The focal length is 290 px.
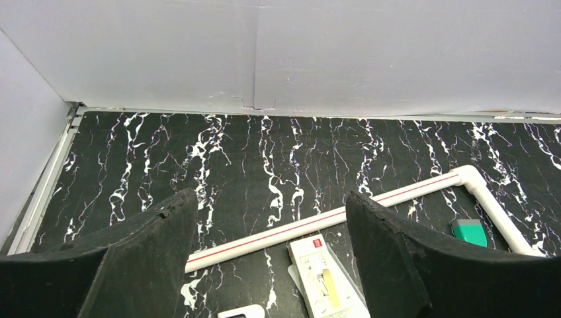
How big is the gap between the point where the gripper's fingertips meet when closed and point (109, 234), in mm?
80

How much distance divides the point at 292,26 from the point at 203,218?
34.7cm

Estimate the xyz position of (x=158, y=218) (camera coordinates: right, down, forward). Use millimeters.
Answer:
(-41, 20, 100)

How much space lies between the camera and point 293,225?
0.468m

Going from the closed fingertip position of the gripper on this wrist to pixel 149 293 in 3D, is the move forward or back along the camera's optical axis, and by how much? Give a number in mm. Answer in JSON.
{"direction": "back", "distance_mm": 57}

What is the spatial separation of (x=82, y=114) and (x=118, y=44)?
0.203m

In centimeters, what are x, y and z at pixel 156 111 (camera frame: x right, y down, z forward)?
(-24.9, -10.5, 59.5)

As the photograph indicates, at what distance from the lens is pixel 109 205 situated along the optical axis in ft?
1.604

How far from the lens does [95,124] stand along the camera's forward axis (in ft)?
1.868

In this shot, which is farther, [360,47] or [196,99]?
[196,99]

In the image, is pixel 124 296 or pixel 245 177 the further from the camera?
pixel 245 177

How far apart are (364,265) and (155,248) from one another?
3.20 inches

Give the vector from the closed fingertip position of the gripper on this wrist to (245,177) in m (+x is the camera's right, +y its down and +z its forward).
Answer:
(-0.054, 0.012, 0.383)

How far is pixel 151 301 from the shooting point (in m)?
0.094

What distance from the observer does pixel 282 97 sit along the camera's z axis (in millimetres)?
582

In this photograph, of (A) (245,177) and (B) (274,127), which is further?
(B) (274,127)

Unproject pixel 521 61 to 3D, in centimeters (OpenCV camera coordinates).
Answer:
(46.8, -19.0, 53.7)

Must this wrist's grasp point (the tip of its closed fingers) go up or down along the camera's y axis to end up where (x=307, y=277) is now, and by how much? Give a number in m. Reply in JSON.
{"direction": "down", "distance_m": 0.150}

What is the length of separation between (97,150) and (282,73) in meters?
0.379

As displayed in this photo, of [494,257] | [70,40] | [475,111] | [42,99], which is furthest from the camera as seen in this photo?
[475,111]

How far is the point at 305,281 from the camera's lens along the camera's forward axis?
1.343 feet

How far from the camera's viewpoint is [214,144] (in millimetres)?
566

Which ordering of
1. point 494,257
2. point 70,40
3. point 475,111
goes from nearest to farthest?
point 494,257, point 70,40, point 475,111

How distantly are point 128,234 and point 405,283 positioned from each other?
0.271ft

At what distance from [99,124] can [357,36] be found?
517 millimetres

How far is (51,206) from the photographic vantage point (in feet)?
1.579

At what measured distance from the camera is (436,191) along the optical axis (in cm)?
54.3
